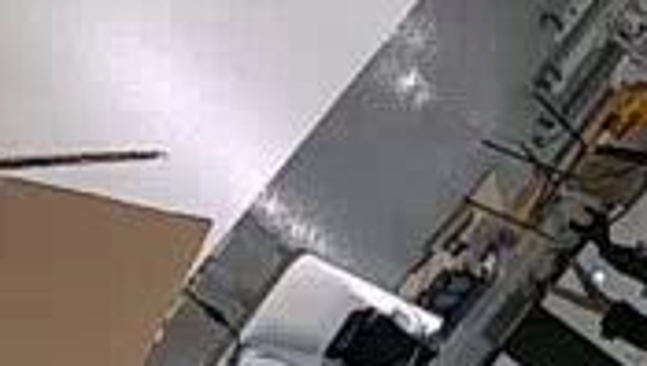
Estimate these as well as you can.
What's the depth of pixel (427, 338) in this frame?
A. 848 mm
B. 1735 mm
B. 1735 mm
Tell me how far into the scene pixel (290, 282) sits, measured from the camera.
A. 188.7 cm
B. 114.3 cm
B. 114.3 cm
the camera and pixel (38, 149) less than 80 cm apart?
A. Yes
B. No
A. Yes
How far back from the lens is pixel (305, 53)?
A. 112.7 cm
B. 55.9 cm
B. 55.9 cm
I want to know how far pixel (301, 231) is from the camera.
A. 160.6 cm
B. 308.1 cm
B. 308.1 cm
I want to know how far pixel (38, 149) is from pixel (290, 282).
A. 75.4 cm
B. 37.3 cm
A. 75.4 cm
